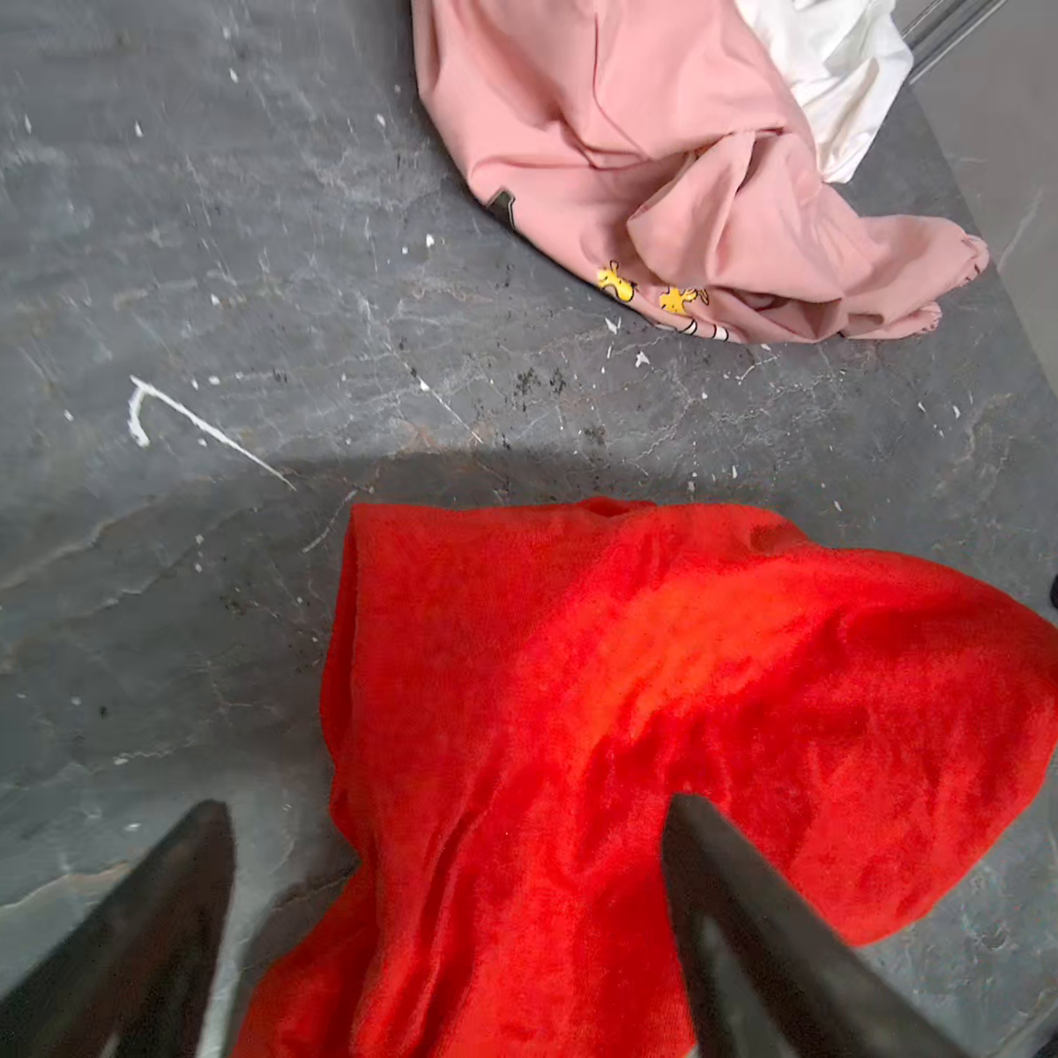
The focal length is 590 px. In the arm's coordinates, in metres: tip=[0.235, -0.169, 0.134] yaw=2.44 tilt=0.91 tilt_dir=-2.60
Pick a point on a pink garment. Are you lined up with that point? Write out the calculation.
Pink garment: pixel (619, 119)
Where the gripper would land, going straight down: (303, 800)
Gap right in the picture ≈ 0.120 m
Gap up in the picture ≈ 0.290 m
Picture right, in the arm's axes = (cos(yaw), sin(yaw)) = (cos(2.44), sin(2.44)) = (-0.764, 0.645)
Picture up, in the arm's axes = (-sin(yaw), cos(yaw)) = (-0.645, -0.764)
Move = gap right × picture right + gap up × picture up = 0.120 × (-0.764, 0.645) + 0.290 × (-0.645, -0.764) = (-0.279, -0.144) m
New position = tip + move = (0.235, -0.169) + (-0.279, -0.144) = (-0.044, -0.313) m
Length of the move = √((-0.279)² + (-0.144)²) = 0.314 m
Lined up (within 0.02 m)? 0.314 ≥ 0.02, so no
